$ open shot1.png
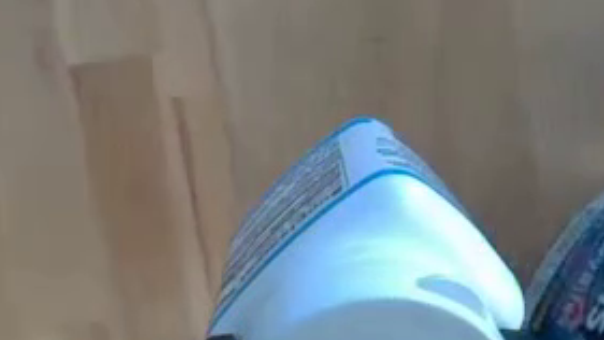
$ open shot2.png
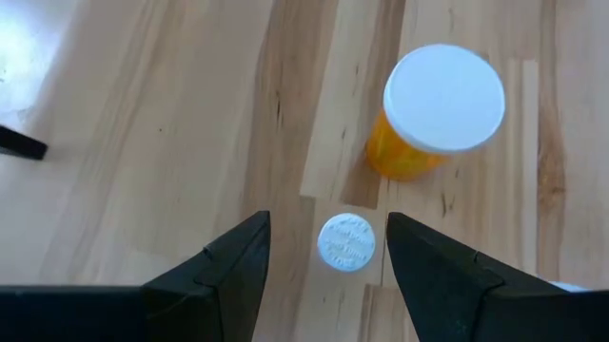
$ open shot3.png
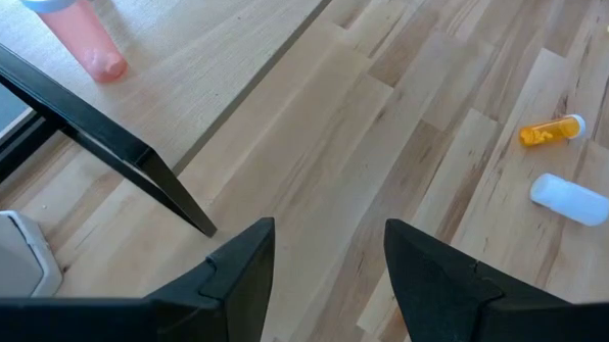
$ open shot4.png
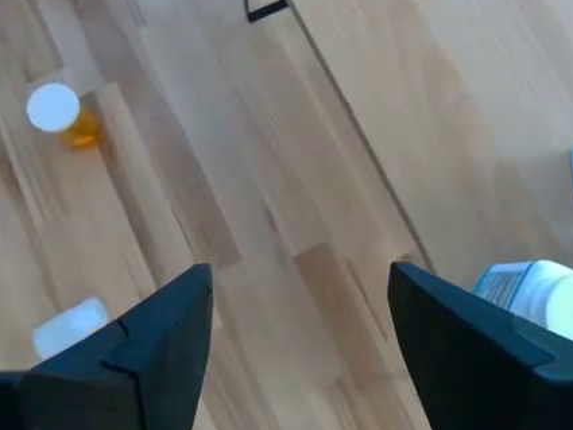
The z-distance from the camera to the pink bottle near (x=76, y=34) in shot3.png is 17 cm.
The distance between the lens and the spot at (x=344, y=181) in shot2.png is 18 cm.
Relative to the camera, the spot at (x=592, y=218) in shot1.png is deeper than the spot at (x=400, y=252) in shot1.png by 8 cm.
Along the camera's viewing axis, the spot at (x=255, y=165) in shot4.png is 45 cm out.
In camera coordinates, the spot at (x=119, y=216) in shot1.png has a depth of 33 cm.
